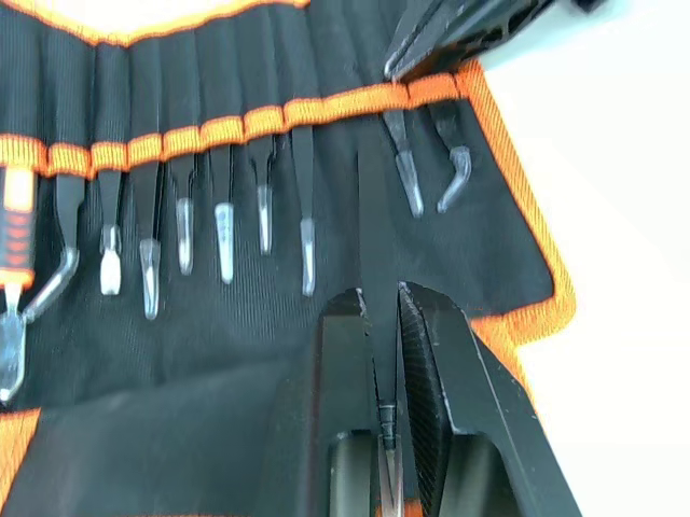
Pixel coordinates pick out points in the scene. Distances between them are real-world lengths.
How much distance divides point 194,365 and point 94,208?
0.068 meters

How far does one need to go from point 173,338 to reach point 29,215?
0.200ft

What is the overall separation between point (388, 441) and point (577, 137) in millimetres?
128

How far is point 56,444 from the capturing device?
12.3 cm

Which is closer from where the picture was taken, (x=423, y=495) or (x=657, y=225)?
(x=423, y=495)

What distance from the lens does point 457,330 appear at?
0.232 ft

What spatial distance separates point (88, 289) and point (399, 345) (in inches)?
4.33

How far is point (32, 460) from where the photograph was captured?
0.121 m

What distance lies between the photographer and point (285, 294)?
5.41 inches

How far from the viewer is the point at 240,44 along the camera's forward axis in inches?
6.70

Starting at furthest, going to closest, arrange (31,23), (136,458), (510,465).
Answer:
(31,23)
(136,458)
(510,465)

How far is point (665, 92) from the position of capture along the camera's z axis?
15.3 centimetres

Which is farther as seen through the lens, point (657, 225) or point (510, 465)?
point (657, 225)

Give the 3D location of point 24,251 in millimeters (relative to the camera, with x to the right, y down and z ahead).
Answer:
(-100, -2, 130)

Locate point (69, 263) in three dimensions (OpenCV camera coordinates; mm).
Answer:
(-91, 2, 139)

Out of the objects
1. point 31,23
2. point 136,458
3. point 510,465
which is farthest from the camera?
point 31,23

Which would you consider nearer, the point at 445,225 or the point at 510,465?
the point at 510,465

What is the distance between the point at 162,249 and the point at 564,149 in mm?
144

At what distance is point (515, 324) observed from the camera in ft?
0.418

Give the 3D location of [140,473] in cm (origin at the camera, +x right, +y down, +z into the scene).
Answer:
(-5.7, 6.0, 11.7)

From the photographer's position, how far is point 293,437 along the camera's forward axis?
0.191 feet

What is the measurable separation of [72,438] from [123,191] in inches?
3.24

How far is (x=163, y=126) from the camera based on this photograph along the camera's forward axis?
160 millimetres
